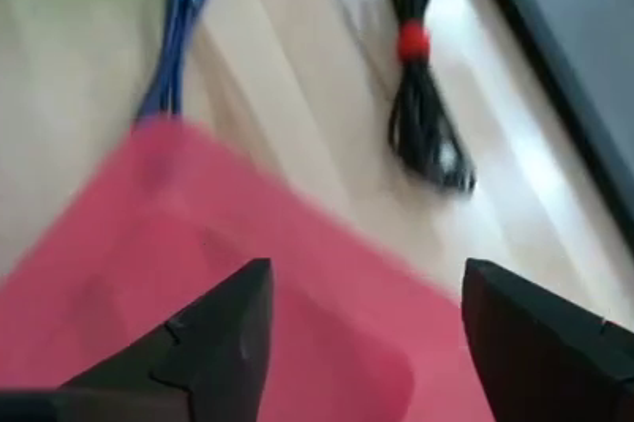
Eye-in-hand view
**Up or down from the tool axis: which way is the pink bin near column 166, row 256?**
Down.

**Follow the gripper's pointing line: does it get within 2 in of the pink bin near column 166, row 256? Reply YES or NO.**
NO.

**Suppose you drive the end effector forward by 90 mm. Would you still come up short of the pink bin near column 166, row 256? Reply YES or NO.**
YES.

